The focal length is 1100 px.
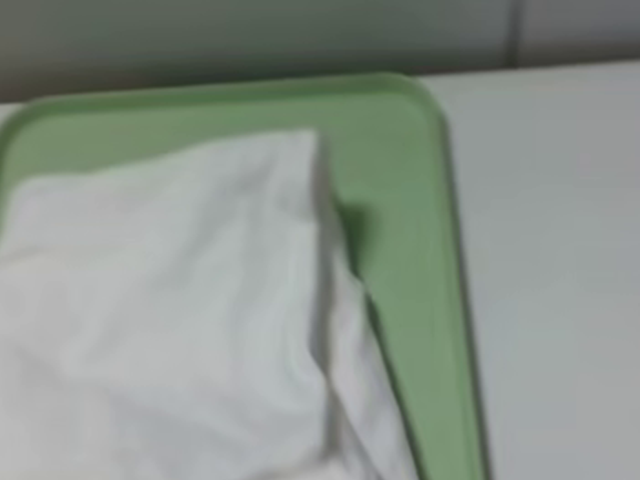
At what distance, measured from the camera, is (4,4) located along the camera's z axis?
0.612 m

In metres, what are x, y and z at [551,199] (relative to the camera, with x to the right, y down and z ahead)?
(0.123, -0.021, 0.582)

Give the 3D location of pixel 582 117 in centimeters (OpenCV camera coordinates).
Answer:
(14.9, -6.9, 62.4)

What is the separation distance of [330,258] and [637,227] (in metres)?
0.166

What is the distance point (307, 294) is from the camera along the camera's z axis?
0.486 meters

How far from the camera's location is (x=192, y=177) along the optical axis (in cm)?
53.7

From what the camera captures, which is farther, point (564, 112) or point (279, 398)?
point (564, 112)

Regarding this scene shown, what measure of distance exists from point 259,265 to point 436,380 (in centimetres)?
9.5

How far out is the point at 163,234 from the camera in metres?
0.523

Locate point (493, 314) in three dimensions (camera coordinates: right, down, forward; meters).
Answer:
(0.083, 0.036, 0.526)

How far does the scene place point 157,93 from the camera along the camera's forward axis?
0.641 meters

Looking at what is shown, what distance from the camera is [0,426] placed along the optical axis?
1.548ft

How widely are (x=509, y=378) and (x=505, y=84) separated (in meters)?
0.220

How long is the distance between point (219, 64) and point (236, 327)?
0.713ft

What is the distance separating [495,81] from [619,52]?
0.240 ft

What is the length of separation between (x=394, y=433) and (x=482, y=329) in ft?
0.271

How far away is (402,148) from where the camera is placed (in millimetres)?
613

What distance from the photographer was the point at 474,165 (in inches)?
23.92

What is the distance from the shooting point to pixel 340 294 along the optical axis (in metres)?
0.503
